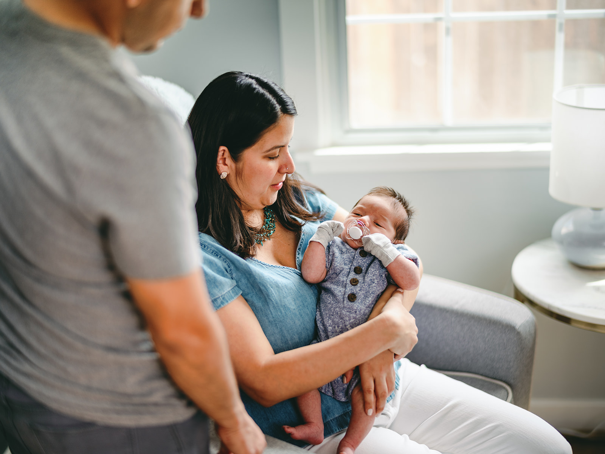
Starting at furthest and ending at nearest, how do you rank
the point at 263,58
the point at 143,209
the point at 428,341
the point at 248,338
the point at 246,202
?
the point at 263,58, the point at 428,341, the point at 246,202, the point at 248,338, the point at 143,209

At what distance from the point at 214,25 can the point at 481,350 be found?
1462mm

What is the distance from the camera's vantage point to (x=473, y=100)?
6.52 feet

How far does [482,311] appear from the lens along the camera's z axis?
4.88 feet

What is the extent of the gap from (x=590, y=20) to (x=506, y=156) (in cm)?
58

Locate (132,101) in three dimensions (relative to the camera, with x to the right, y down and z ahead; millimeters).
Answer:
(-199, -146, 578)

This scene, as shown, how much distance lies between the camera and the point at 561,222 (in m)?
1.66

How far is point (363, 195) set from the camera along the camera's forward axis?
1.98 metres

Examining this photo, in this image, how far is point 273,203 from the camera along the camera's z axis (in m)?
1.38

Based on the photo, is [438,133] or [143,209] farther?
[438,133]

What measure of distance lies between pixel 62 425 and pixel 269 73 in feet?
4.72

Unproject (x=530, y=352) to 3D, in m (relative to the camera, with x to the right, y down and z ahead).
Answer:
(0.67, 0.37, 1.45)

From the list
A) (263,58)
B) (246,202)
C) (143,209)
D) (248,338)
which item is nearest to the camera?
(143,209)

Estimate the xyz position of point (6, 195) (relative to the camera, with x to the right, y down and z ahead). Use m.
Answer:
(-0.36, -0.04, 0.60)

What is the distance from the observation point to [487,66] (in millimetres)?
1930

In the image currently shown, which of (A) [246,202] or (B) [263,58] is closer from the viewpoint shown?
(A) [246,202]

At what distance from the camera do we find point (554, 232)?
5.46 feet

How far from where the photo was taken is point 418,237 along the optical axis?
6.58 ft

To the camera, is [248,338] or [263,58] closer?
[248,338]

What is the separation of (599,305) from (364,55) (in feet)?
4.03

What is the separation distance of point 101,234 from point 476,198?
1.61 m

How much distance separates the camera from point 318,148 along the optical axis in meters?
1.95

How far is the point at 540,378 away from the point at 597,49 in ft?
4.31
